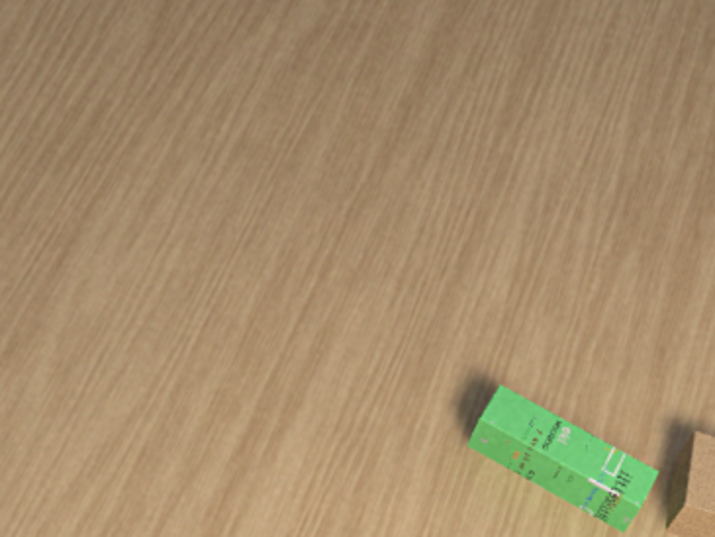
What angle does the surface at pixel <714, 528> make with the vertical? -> 0 degrees
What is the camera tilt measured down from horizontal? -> 53 degrees
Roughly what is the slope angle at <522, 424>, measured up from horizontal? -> 0 degrees
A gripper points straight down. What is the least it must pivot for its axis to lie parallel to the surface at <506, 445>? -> 1 degree
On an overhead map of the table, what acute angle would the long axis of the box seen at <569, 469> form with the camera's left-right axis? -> 28 degrees
